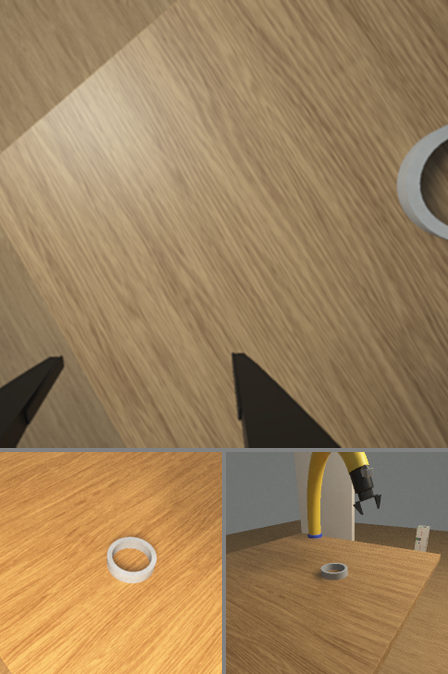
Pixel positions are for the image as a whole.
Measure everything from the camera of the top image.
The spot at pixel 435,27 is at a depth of 27.4 cm.
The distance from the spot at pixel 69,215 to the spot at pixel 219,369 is 22.6 cm.
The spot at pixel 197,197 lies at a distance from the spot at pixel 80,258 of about 14.9 cm.
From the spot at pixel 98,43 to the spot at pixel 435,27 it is 113.6 cm.
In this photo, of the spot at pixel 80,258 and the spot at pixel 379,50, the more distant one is the spot at pixel 80,258.
